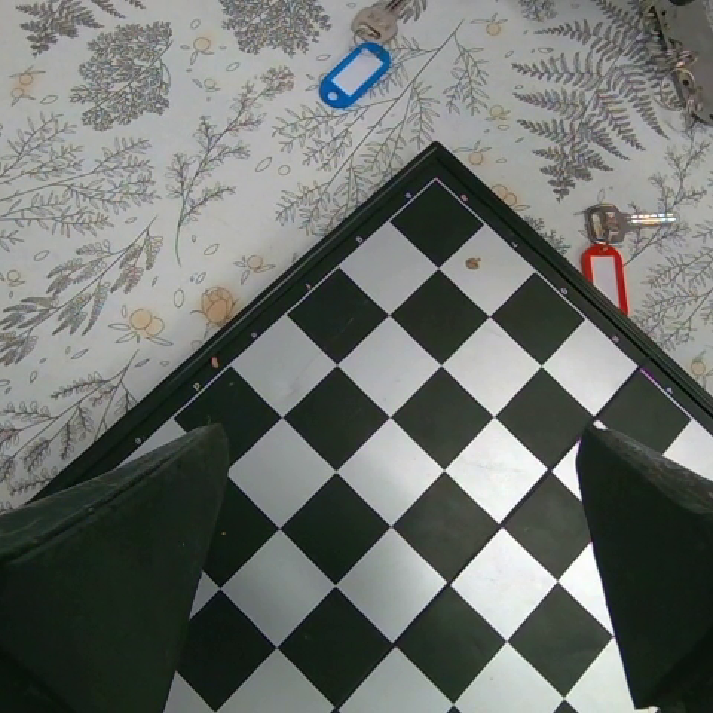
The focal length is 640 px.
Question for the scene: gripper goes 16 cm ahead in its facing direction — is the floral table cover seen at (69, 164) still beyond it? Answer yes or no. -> Yes
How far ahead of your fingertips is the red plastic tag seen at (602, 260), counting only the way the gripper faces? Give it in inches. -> 7.5 in forward.
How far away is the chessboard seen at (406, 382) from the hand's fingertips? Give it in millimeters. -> I estimate 158 mm.
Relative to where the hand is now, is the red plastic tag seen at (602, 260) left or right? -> Going by the photo, right.
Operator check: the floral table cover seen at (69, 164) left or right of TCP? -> Pretty sure it's left.
